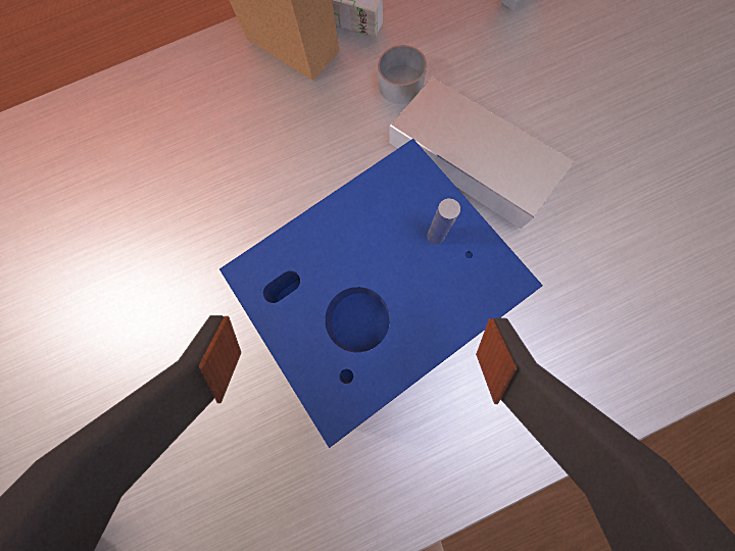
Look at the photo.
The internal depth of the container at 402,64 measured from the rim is 1.8 centimeters.
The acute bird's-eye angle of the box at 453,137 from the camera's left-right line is 38°.
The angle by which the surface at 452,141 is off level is 0°.
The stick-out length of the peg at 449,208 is 4.2 centimeters.
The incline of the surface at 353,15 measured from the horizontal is 90°.
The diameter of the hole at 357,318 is 4.1 centimeters.
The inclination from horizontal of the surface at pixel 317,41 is 90°.
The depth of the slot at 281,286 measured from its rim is 2.8 centimeters.
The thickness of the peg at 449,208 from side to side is 1.1 centimeters.
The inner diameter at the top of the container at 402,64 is 4.0 centimeters.
